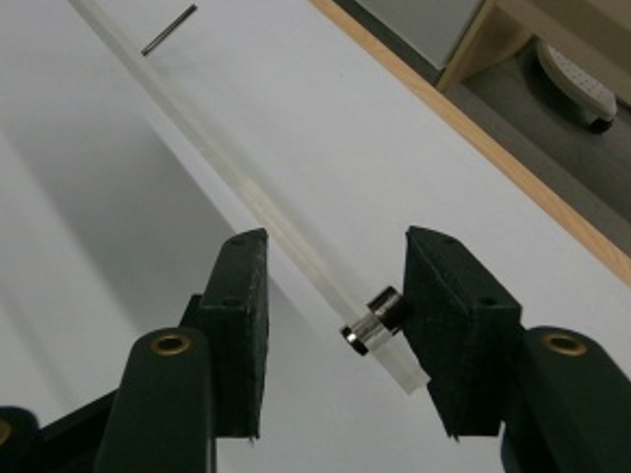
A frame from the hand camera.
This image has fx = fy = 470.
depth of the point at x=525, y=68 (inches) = 72.1
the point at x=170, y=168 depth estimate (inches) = 13.7
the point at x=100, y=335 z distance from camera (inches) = 10.5
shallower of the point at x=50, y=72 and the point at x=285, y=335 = point at x=285, y=335
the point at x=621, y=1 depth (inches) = 45.3
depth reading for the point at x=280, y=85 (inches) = 17.3
